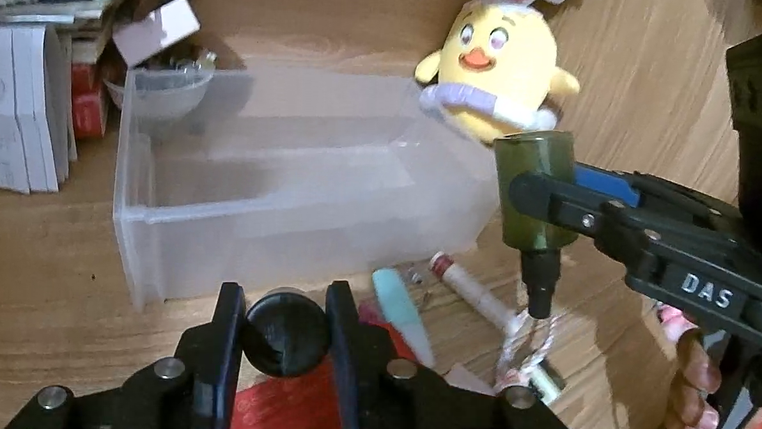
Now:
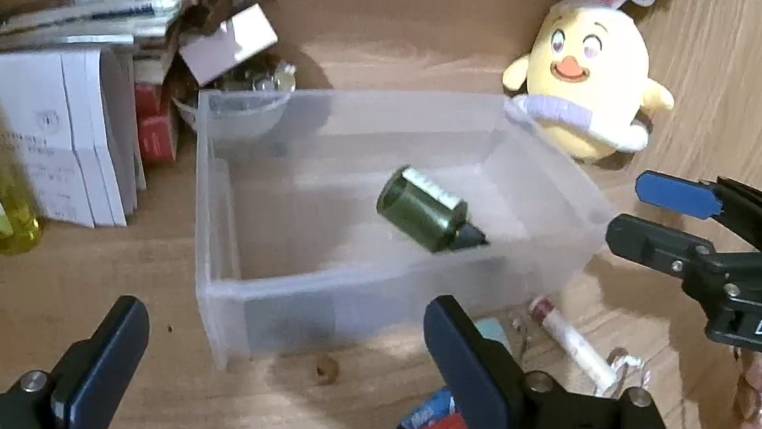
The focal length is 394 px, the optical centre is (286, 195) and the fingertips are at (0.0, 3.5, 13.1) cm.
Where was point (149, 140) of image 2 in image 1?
[82, 115]
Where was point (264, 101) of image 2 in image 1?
[185, 81]
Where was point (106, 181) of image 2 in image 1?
[43, 146]
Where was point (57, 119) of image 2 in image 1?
[4, 88]
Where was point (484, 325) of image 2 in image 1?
[383, 276]
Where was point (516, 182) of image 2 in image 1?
[422, 160]
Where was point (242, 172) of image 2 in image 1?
[163, 148]
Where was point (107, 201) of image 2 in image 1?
[42, 166]
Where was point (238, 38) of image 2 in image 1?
[164, 26]
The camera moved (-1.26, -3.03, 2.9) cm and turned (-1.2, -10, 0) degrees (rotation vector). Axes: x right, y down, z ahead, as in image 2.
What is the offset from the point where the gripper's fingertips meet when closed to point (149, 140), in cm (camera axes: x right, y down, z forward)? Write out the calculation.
Same point in image 1: (82, 115)
Lens distortion: too large to triangulate
Depth by eye ≈ 28.9 cm
Right of the camera ≈ -10.5 cm
Down from the camera ≈ -4.3 cm
From the fingertips = (right, down, depth) − fingertips = (-10.5, -4.3, 28.9) − (0.0, 3.5, 13.1) = (-10.5, -7.8, 15.8) cm
Between the fingers? no
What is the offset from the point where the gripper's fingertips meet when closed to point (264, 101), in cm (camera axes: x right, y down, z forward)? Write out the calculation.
Same point in image 1: (185, 81)
Lens distortion: too large to triangulate
Depth by eye ≈ 26.6 cm
Right of the camera ≈ -1.5 cm
Down from the camera ≈ -6.5 cm
From the fingertips = (right, down, depth) − fingertips = (-1.5, -6.5, 26.6) − (0.0, 3.5, 13.1) = (-1.5, -10.0, 13.5) cm
Between the fingers? no
